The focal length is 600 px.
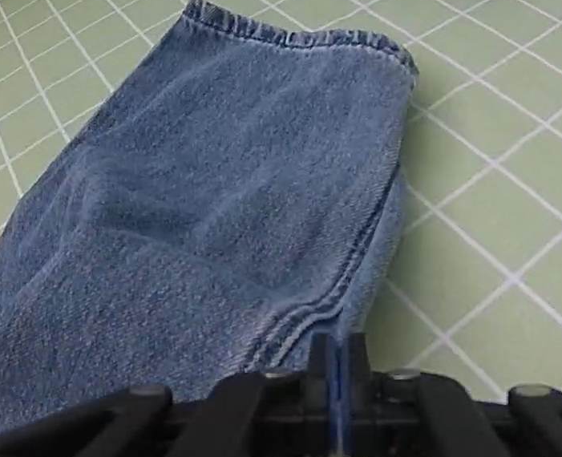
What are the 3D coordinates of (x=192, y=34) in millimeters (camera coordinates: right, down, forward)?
(-54, -115, 341)

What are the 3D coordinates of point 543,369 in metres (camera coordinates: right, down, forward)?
(0.096, 0.053, 0.201)

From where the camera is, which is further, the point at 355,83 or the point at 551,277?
the point at 355,83

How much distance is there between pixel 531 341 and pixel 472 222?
0.196 feet

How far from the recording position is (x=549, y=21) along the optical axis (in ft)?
1.026

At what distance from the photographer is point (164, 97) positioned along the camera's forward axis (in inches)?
12.38

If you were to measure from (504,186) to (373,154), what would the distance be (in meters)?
0.060

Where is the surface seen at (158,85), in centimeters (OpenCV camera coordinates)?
(-7.0, -8.0, 32.7)

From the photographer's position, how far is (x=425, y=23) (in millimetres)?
329

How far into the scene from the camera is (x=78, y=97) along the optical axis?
352mm

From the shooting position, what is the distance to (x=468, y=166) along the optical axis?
261 millimetres

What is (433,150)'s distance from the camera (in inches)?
10.70

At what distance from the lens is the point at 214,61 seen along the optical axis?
1.065 ft

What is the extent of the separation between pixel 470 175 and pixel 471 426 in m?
0.199

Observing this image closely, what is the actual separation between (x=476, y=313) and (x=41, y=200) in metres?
0.213

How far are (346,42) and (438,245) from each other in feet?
0.398

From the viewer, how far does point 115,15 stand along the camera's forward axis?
15.83 inches

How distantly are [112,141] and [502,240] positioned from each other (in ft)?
0.651

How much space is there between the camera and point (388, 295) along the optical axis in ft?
0.755

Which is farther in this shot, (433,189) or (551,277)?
(433,189)
